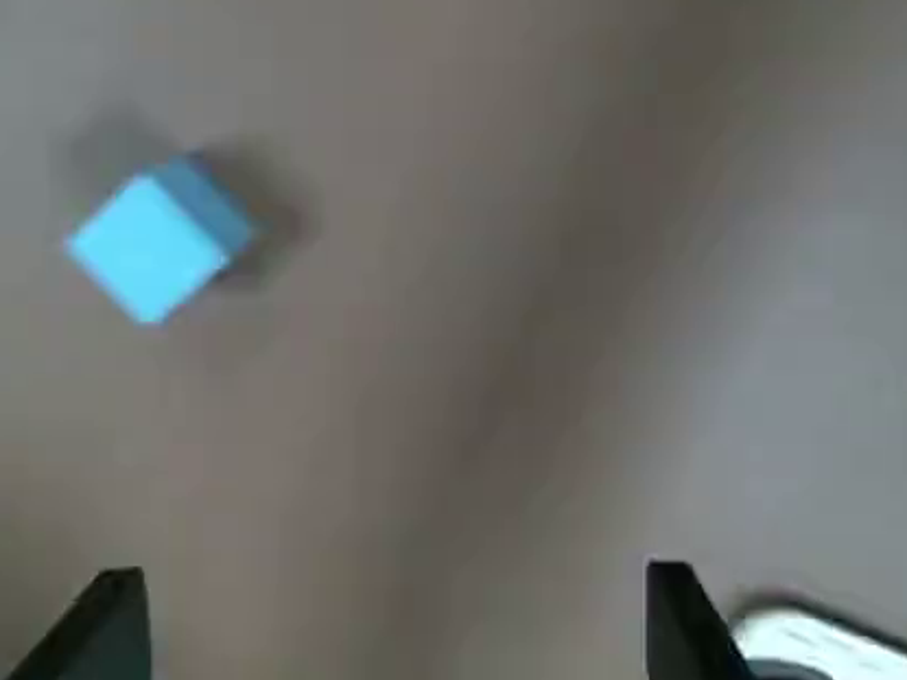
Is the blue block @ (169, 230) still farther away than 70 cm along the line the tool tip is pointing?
Nope.
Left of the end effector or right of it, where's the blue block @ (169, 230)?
Left.
